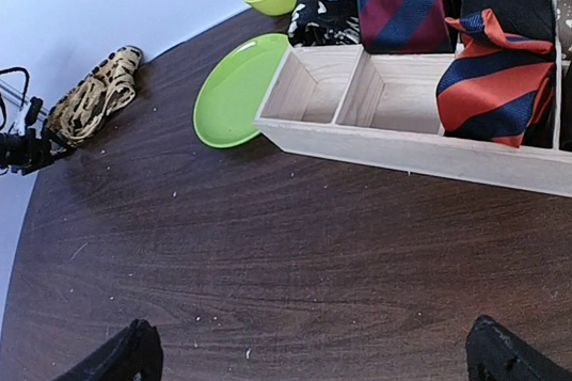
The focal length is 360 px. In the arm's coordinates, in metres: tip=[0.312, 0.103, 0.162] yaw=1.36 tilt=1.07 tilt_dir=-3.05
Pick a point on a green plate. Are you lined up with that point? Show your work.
Green plate: at (233, 92)
Where the gripper would land, going straight down: (425, 346)
Error right in the picture ≈ -0.174 m
Error up in the picture ≈ 0.283 m
Picture right, in the arm's axes = (cos(yaw), sin(yaw)) = (cos(1.36), sin(1.36)) = (0.209, 0.978)
Picture up, in the arm's axes = (-sin(yaw), cos(yaw)) = (-0.978, 0.209)
Move = error right * picture right + error up * picture up = -0.174 * (0.209, 0.978) + 0.283 * (-0.978, 0.209) = (-0.313, -0.111) m
Target = tip + move = (0.312, 0.103) + (-0.313, -0.111) = (-0.001, -0.008) m
Distance to move = sqrt((-0.313)^2 + (-0.111)^2) = 0.332 m
Lined up (within 0.02 m)? 0.332 >= 0.02, so no
